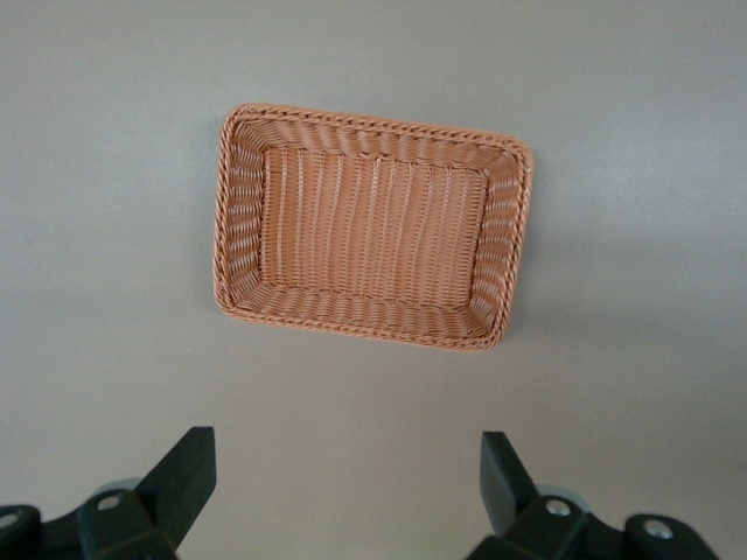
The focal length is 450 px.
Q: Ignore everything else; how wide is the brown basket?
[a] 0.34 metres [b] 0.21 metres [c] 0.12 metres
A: [a] 0.34 metres
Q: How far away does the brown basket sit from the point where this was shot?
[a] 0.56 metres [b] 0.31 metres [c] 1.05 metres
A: [a] 0.56 metres
